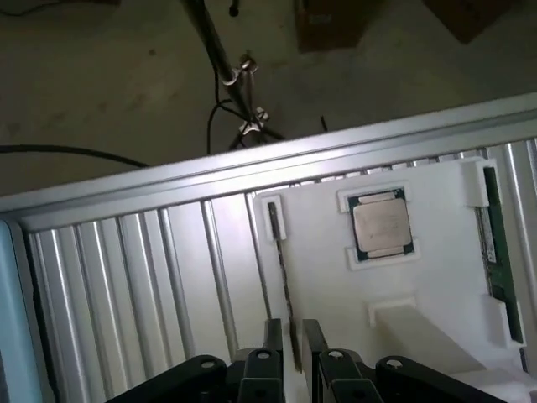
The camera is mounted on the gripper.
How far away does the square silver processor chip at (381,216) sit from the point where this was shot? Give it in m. Roughly 0.258 m.
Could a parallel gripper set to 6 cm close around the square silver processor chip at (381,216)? yes
